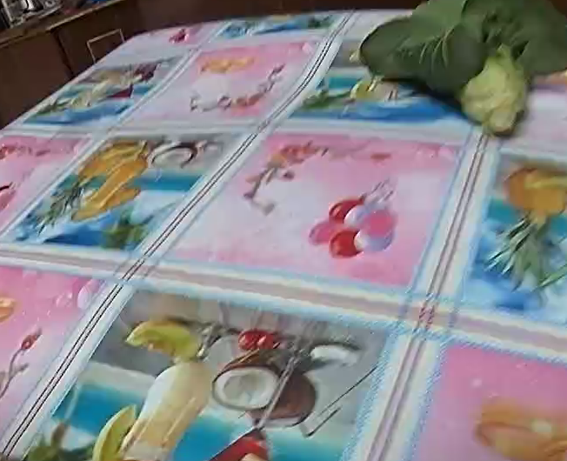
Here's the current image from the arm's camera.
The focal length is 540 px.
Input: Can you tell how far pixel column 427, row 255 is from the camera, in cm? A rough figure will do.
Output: 23 cm, roughly.
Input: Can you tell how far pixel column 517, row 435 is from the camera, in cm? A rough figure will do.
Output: 15 cm, roughly.
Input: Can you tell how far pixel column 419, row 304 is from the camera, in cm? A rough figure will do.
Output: 21 cm, roughly.
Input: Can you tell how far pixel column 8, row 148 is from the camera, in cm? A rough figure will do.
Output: 45 cm, roughly.
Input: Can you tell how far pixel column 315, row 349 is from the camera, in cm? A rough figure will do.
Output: 20 cm, roughly.
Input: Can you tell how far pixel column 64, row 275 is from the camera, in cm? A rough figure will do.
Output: 28 cm, roughly.
